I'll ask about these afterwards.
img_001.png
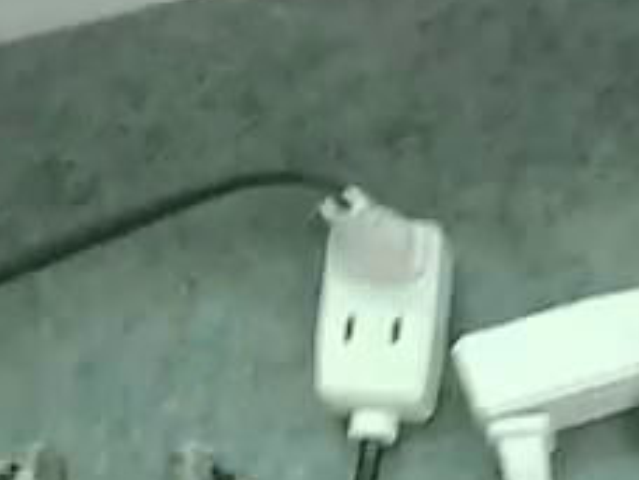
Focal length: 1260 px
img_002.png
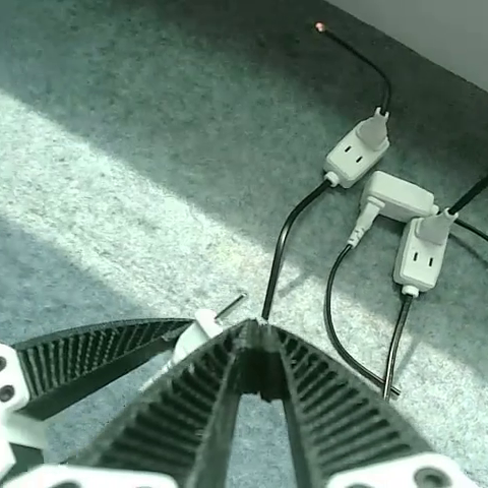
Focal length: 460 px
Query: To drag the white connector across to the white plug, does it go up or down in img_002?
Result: up
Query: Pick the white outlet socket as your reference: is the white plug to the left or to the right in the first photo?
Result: right
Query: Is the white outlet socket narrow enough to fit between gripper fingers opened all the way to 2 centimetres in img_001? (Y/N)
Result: N
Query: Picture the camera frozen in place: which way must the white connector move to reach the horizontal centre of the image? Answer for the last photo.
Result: left
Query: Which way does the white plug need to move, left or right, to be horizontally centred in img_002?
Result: left
